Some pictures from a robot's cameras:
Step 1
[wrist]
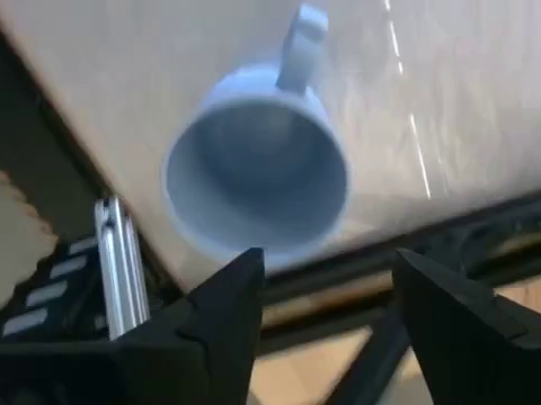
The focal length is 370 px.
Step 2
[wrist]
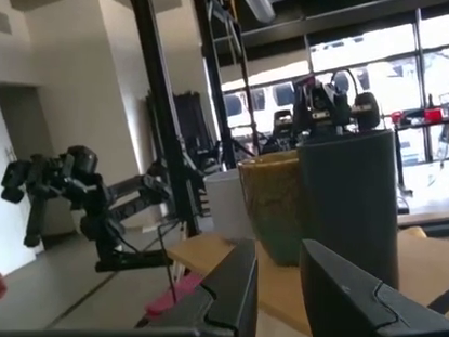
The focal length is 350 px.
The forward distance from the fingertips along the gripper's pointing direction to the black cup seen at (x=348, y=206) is 14.5 cm.
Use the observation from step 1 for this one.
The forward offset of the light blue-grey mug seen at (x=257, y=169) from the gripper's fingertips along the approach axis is 14.5 cm.
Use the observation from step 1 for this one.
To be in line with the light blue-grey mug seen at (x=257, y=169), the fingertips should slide 4.2 cm left.
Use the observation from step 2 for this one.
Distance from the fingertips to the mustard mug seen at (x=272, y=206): 23.4 cm.
